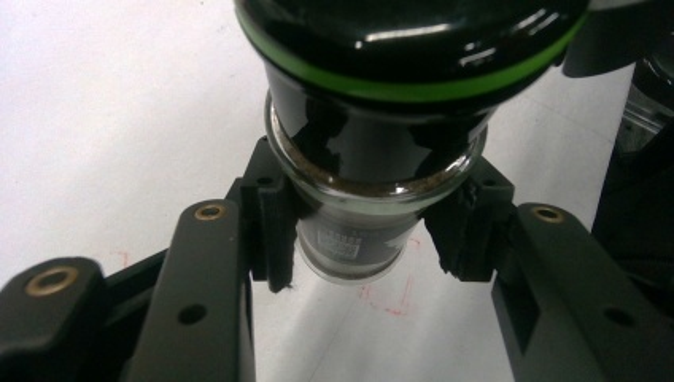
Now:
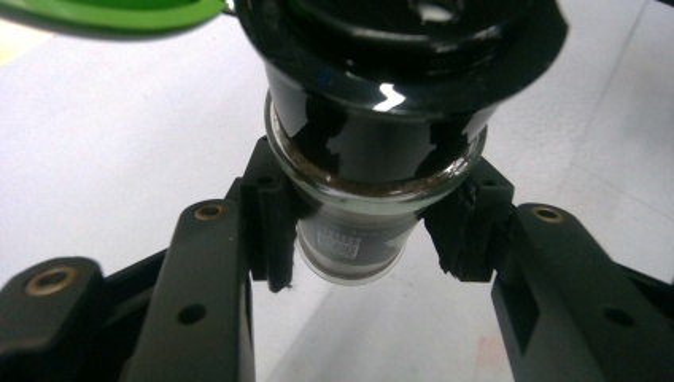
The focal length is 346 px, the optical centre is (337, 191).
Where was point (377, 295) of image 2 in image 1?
hidden
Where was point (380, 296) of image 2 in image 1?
hidden
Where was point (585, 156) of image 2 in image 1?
hidden
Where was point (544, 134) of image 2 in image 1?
hidden
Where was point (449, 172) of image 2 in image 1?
on the gripper
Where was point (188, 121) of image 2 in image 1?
[82, 39]
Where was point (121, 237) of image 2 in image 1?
[4, 151]
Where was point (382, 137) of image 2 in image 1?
on the gripper
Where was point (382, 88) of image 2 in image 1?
moved
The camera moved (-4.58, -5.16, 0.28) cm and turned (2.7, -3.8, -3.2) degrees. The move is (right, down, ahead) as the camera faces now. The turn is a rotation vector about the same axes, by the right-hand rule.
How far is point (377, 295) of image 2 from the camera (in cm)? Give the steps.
In image 1: hidden, so can't triangulate
Depth by eye ≈ 20.4 cm
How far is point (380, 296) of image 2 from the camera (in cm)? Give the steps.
In image 1: hidden, so can't triangulate
Depth by eye ≈ 20.3 cm
